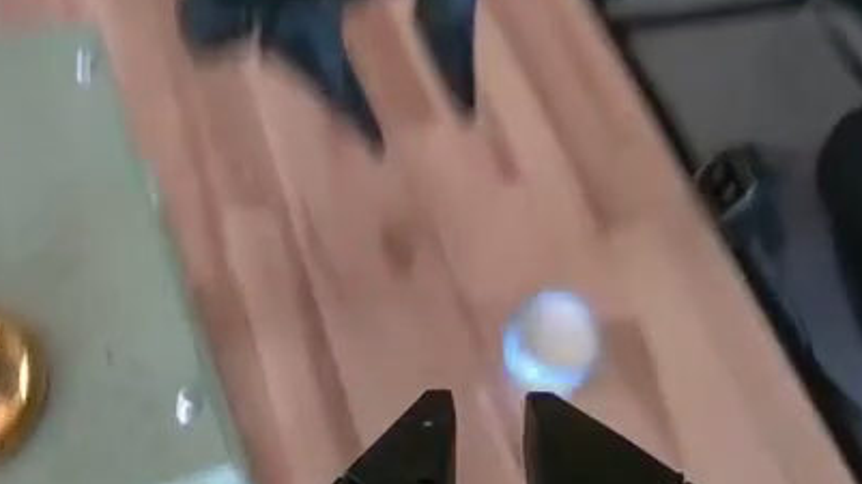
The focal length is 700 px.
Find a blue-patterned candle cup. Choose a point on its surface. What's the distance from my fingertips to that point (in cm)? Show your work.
Where the fingertips would meet: at (503, 434), depth ≈ 11.0 cm
Blue-patterned candle cup: at (551, 340), depth ≈ 44.5 cm
Forward = object depth - fingertip depth = 44.5 - 11.0 = 33.5 cm
Right of the fingertips ≈ 6.2 cm
Down from the fingertips ≈ -0.1 cm
Straight-line distance = √(forward² + right² + down²) = √(33.5² + 6.2² + (-0.1)²) = 34.1 cm
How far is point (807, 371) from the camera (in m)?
0.51
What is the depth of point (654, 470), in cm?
7.6
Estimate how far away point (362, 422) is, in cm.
42.8
